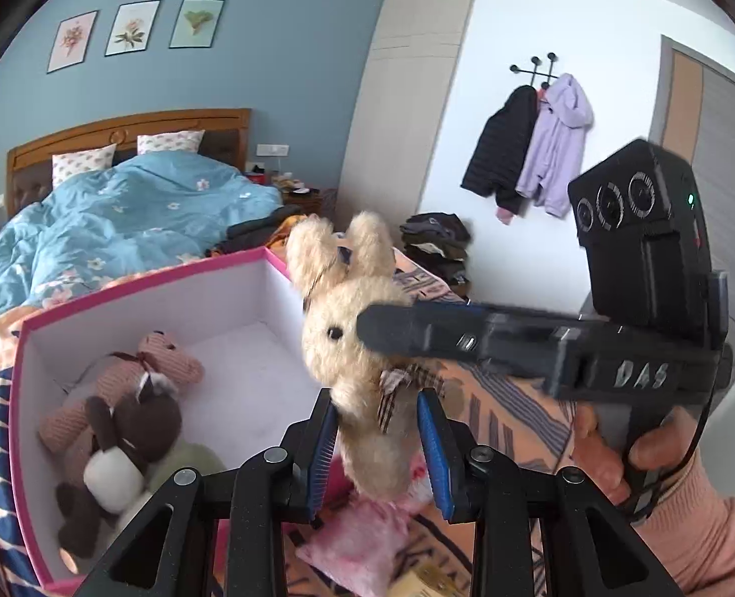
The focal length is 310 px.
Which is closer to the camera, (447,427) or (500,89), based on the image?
(447,427)

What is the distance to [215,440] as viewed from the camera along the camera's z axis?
0.232 m

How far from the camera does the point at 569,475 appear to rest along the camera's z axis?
57mm

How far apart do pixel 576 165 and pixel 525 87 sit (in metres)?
0.487

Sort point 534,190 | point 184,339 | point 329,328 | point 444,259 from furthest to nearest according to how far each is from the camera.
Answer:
point 444,259, point 534,190, point 184,339, point 329,328

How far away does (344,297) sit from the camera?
115 mm

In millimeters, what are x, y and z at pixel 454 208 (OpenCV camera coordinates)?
(510, -535, 1717)

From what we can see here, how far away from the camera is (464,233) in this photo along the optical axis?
63.42 inches

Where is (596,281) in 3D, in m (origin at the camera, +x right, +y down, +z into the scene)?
(0.129, -0.012, 0.139)

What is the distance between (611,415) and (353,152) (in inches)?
97.59

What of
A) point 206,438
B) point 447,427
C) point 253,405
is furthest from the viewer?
point 253,405

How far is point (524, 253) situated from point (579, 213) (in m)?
1.469

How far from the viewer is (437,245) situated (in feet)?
5.294

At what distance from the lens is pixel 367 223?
0.132 metres

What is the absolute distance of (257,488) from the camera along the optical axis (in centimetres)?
6.1

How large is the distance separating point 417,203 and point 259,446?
188.0cm

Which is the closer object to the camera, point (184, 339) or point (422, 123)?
point (184, 339)

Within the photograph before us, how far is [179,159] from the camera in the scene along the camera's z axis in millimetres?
1288

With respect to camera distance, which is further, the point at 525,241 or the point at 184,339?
the point at 525,241

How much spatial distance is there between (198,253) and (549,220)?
1.460 metres

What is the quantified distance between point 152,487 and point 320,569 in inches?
5.16

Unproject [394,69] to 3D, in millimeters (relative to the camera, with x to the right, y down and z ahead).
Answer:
(174, -1638, 1741)

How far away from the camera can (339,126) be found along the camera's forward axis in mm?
2170
